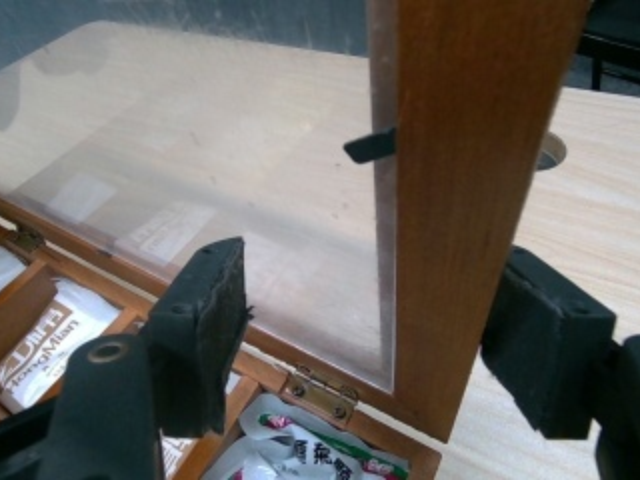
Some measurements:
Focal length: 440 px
The estimated depth of the point at 625,293 from the camera is 21.8 centimetres.
Comparing the point at 121,265 with the point at 241,159, the object at greater depth is the point at 121,265.
The range from the camera to the point at 17,281 is 19.9 centimetres.
Of the point at 259,55 and the point at 85,335, the camera is farther from the point at 85,335.
The range from the camera to the point at 265,321 is 14.8 centimetres.
The point at 121,265 lies at a distance from the point at 85,335 of about 3.8 centimetres.
